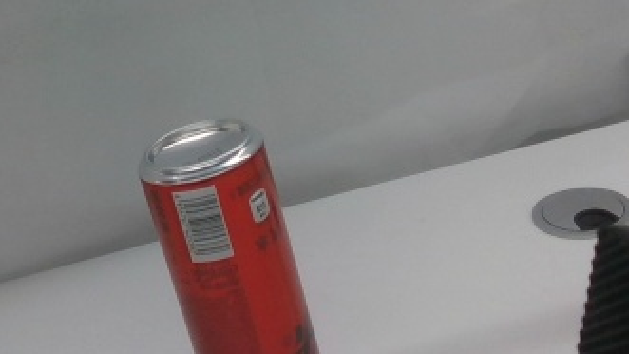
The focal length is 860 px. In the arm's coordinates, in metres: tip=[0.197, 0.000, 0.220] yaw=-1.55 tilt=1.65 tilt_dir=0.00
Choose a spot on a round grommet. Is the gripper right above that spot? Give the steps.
Round grommet: pixel (586, 212)
Spot straight below the gripper: below the image
Gap right in the image ~ 0.169 m
Gap up in the image ~ 0.354 m
Image right, in the arm's axes = (cos(yaw), sin(yaw)) = (cos(-1.55), sin(-1.55)) = (0.021, -1.000)
Image up, in the arm's axes = (-sin(yaw), cos(yaw)) = (1.000, 0.021)
Move = gap right * image right + gap up * image up = 0.169 * (0.021, -1.000) + 0.354 * (1.000, 0.021) = (0.358, -0.162) m
Target = tip + move = (0.197, 0.000) + (0.358, -0.162) = (0.555, -0.162) m
Distance to move = sqrt(0.358**2 + (-0.162)**2) = 0.393 m
Lined up (within 0.02 m)? 0.393 >= 0.02, so no
